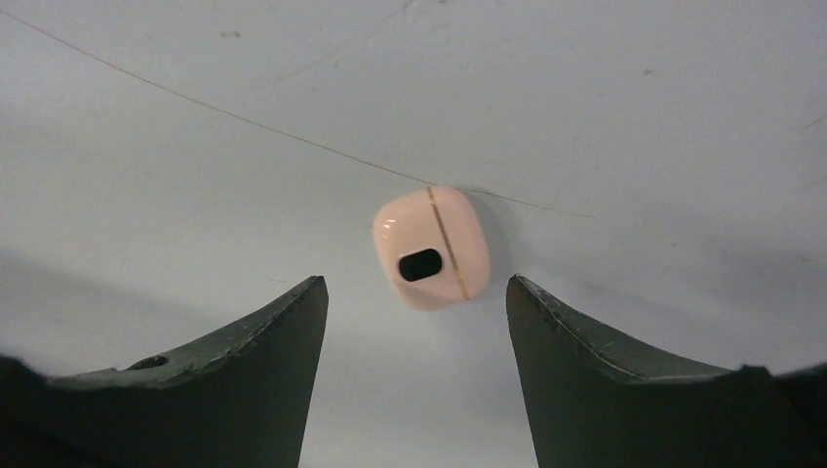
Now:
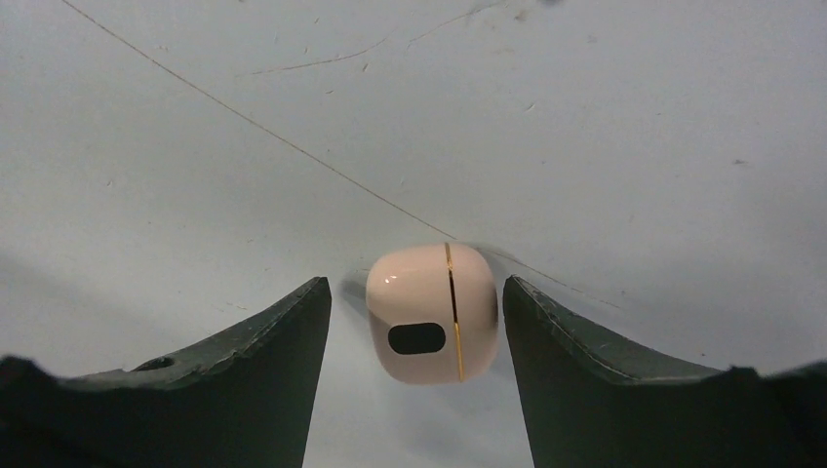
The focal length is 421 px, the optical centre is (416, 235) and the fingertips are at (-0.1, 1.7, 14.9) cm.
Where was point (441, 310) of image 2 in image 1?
[434, 237]
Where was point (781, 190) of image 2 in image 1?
[691, 87]
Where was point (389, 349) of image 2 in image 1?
[401, 279]
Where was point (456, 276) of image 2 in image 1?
[440, 208]
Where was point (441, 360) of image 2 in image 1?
[444, 281]
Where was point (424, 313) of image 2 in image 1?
[421, 242]
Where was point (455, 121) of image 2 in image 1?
[414, 90]
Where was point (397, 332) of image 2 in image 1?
[404, 263]
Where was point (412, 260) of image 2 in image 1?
[402, 204]
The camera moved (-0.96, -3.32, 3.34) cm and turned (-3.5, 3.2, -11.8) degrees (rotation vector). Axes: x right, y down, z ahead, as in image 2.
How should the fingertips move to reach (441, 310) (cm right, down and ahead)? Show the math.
Same point in image 1: (434, 237)
Lens distortion: small
Corrected for the turn = (434, 237) rotated by (3.5, -3.2, 11.8) degrees = (412, 213)
Shift in y = 213 - 310 = -97 px
Pixels from centre = 213 - 235 = -22 px
Depth = (focal length * move down - pixels from centre * move ahead) / shift = (421 * (-3.32) - (-22) * 3.34) / (-97) = (-1397.72 - (-73.48)) / (-97) = -1324.24 / (-97) = 13.7 cm
Right of the camera = (x - centre x) * depth / focal length = (441 - 416) * 13.7 / 421 = 0.8 cm
Down from the camera = (y - centre y) * depth / focal length = (310 - 235) * 13.7 / 421 = 2.4 cm
Offset = (right, down, depth) - fingertips = (0.8, 2.4, 13.7) - (-0.1, 1.7, 14.9) = (0.9, 0.7, -1.2) cm
Between the fingers? yes
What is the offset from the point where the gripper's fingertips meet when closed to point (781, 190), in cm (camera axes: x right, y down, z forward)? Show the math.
Same point in image 1: (691, 87)
Lens distortion: small
Corrected for the turn = (691, 87) rotated by (3.5, -3.2, 11.8) degrees = (690, 120)
Shift in x = 690 - 781 = -91 px
Pixels from centre = 690 - 416 = 274 px
Depth = (focal length * move right - pixels from centre * move ahead) / shift = (421 * (-0.96) - 274 * 3.34) / (-91) = (-404.16 - 915.16) / (-91) = -1319.32 / (-91) = 14.5 cm
Right of the camera: about 12.8 cm
Down from the camera: about -1.6 cm
Offset = (right, down, depth) - fingertips = (12.8, -1.6, 14.5) - (-0.1, 1.7, 14.9) = (12.9, -3.3, -0.4) cm
Between the fingers? no
